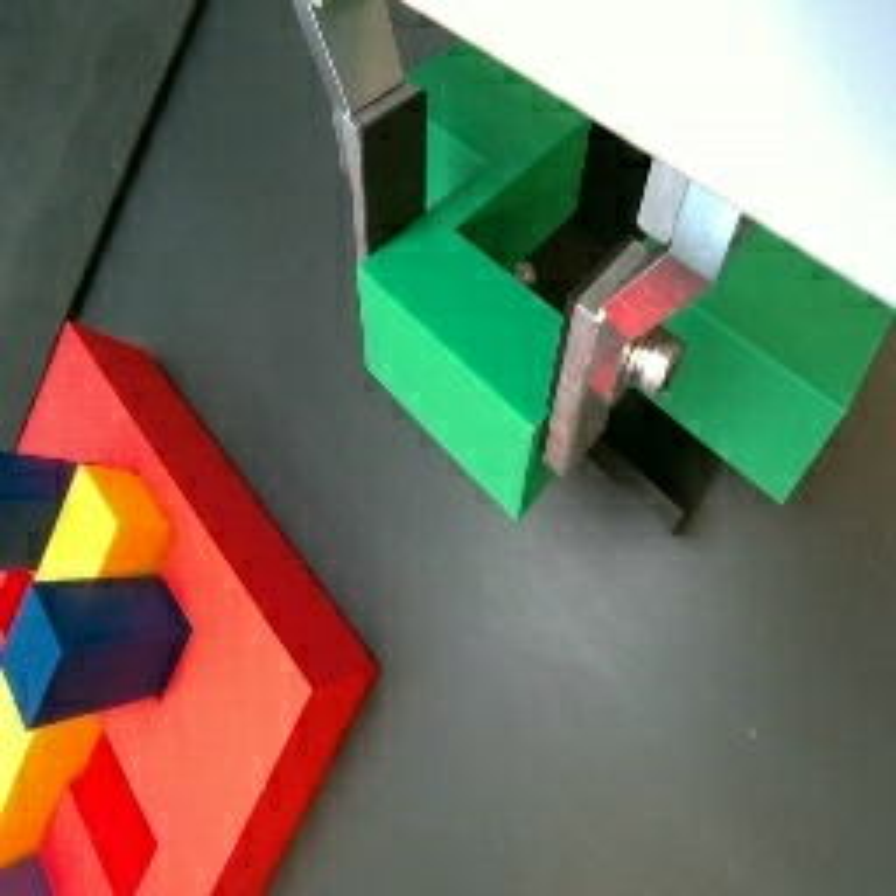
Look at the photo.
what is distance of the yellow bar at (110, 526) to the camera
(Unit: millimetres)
approximately 237 mm

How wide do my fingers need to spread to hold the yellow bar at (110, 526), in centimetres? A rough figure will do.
approximately 5 cm

